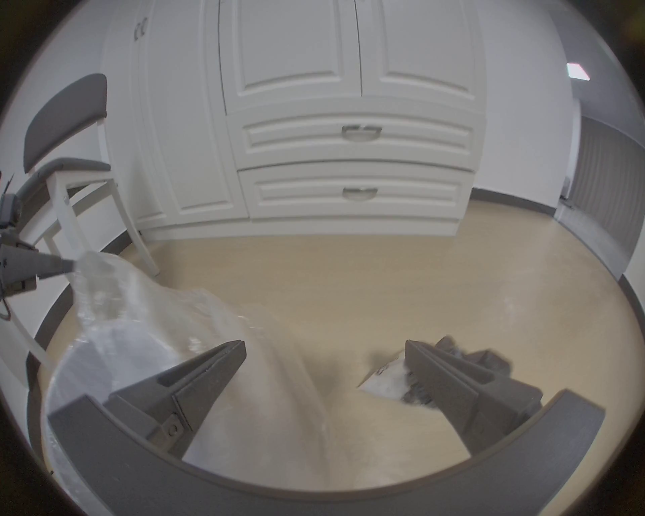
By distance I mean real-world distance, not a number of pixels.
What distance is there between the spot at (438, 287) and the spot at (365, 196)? In the real scene, the spot at (438, 287) and the spot at (365, 196) are separated by 34.6 cm, point to point.
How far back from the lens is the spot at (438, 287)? By my estimate, the spot at (438, 287) is 40.1 cm from the camera.
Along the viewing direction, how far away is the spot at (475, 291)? Seen from the camera, the spot at (475, 291) lies at a depth of 37.1 cm.
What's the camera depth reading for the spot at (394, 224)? From where the picture was taken, the spot at (394, 224) is about 58.9 cm away.
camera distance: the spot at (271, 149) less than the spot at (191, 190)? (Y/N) Y
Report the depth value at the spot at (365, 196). From where the picture was taken, the spot at (365, 196) is about 53.1 cm away.
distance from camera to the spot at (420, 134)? Measured from the camera, the spot at (420, 134) is 39.0 cm away.
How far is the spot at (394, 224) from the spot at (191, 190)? Between the spot at (394, 224) and the spot at (191, 190), the distance is 78.2 cm.
